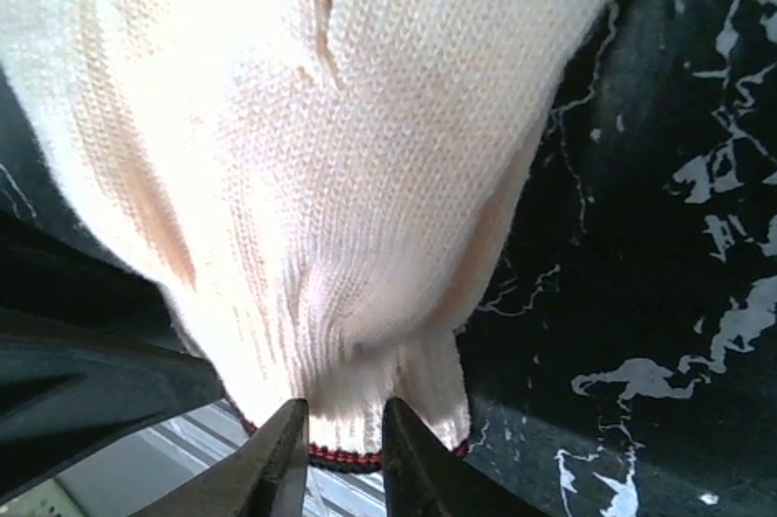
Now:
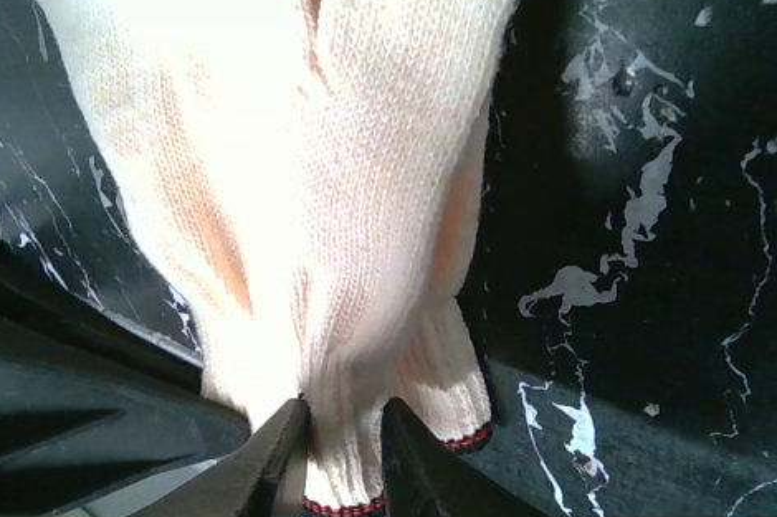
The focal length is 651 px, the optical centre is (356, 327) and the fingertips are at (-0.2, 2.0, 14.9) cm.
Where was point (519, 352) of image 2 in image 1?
[563, 422]
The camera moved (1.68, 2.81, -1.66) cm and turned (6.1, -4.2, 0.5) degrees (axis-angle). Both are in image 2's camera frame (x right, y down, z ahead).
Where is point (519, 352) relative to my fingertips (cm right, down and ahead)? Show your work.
Same point in image 1: (563, 422)
Lens distortion: small
With the camera's turn undone = (563, 422) rotated by (-6.1, 4.2, -0.5) degrees = (623, 496)
Parallax in y = 496 − 352 = 144 px
Pixels from centre = 496 − 327 = 169 px
Depth = (focal length × move down − pixels from centre × move ahead) ÷ parallax = (651 × 2.81 − 169 × (-1.66)) ÷ 144 = (1829.31 − (-280.54)) ÷ 144 = 2109.85 ÷ 144 = 14.7 cm
Right of the camera = (x − centre x) × depth ÷ focal length = (519 − 356) × 14.7 ÷ 651 = 3.7 cm
Down from the camera = (y − centre y) × depth ÷ focal length = (352 − 327) × 14.7 ÷ 651 = 0.6 cm
Offset = (right, down, depth) − fingertips = (3.7, 0.6, 14.7) − (-0.2, 2.0, 14.9) = (3.9, -1.4, -0.2) cm
Would closing now pinch that exact spot? maybe
